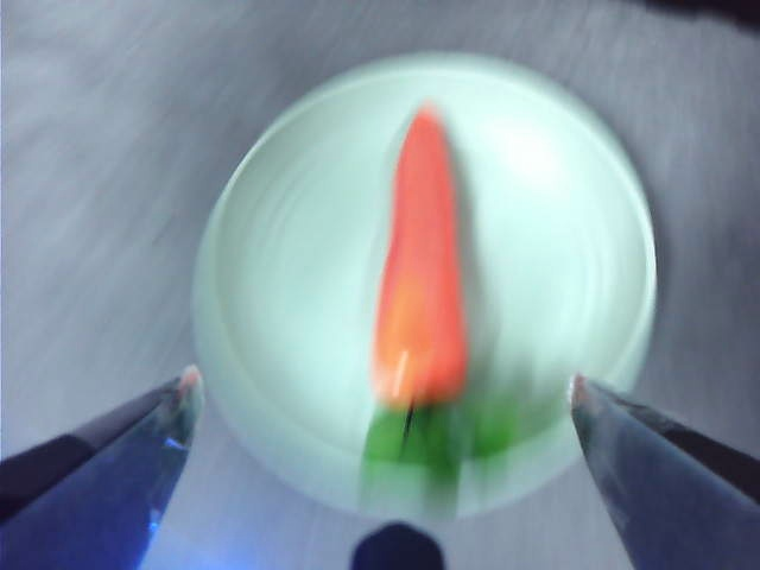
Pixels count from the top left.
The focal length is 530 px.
1. Could you tell me how far to the left or right the carrot seen at <422, 273> is from the fingers?
1.4 cm right
2. how far is the carrot seen at <422, 273> in front of gripper along the direction its pointing
approximately 9.9 cm
3. How far are the pincers' tips from the plate seen at <284, 238>?
approximately 16.5 cm
